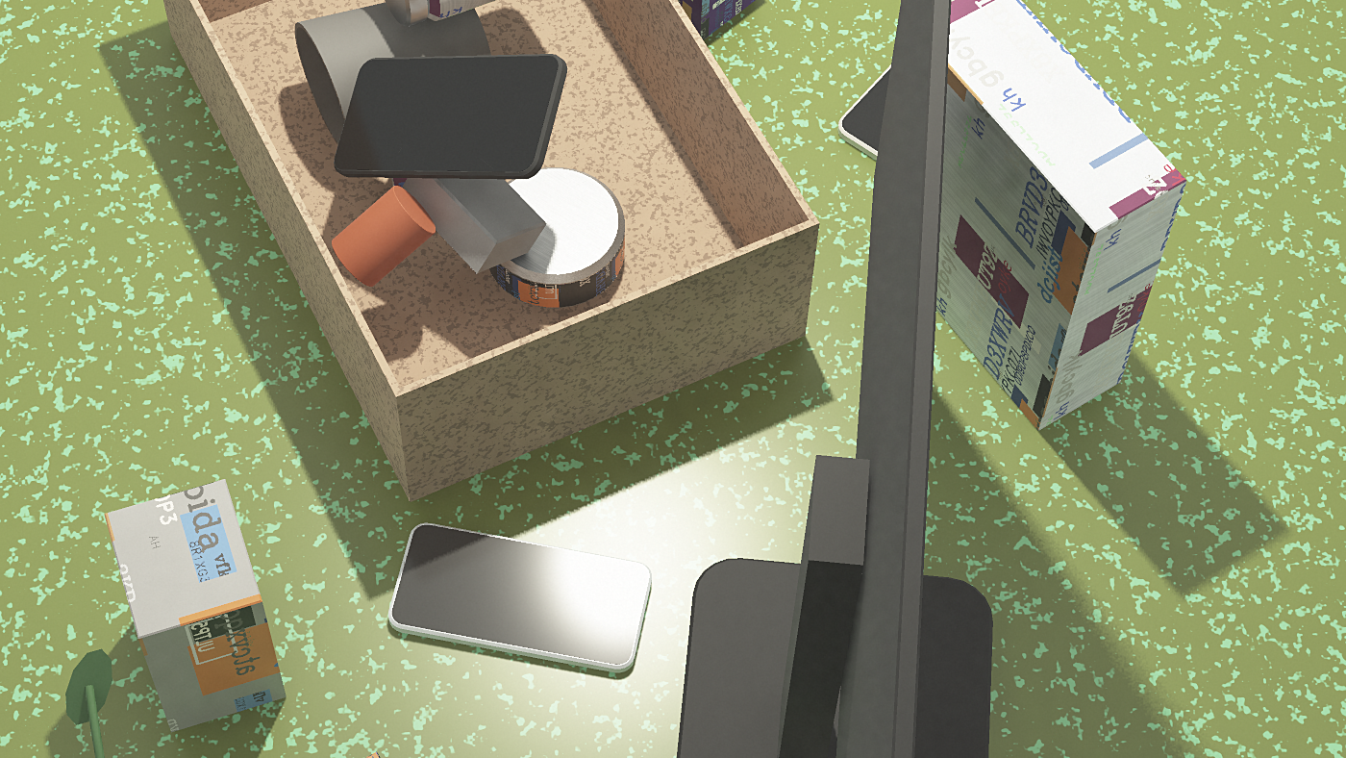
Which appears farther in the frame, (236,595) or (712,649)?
(712,649)

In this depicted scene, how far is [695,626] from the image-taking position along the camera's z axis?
146.6cm

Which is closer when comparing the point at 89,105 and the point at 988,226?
the point at 988,226

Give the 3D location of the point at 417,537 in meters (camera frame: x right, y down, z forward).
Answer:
(-0.146, 0.090, 1.493)

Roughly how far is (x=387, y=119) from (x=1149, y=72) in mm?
501

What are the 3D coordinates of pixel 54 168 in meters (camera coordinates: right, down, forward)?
(-0.385, -0.131, 1.629)

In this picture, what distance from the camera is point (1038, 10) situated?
171.2 cm

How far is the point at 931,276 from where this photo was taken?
1.010 m

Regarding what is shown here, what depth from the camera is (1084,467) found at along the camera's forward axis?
1.536m

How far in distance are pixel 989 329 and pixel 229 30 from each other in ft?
1.743

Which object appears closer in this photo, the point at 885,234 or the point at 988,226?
the point at 885,234

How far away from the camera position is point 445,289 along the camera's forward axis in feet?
5.204

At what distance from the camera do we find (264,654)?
1397mm

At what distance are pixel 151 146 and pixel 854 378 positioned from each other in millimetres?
465

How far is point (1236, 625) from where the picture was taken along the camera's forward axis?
148.6cm

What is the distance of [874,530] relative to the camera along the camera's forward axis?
3.767 ft

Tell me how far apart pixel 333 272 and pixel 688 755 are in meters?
0.331

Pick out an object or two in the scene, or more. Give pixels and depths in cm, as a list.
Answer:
- box (195, 604): 134.3 cm
